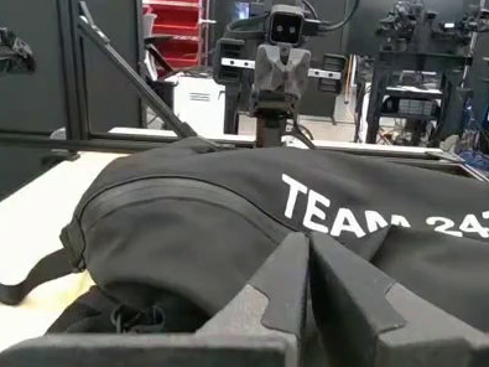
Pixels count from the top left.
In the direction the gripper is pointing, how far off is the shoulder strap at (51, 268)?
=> 18.7 centimeters in the pointing direction.
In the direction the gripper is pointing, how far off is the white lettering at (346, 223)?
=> 20.6 centimeters in the pointing direction.
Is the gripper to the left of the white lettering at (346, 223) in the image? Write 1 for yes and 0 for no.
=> 1
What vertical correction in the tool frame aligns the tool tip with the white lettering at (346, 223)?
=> You'd move 9.8 centimeters down.
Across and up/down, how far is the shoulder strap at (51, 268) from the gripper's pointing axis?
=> Move the gripper 18.9 centimeters left and 13.0 centimeters down.
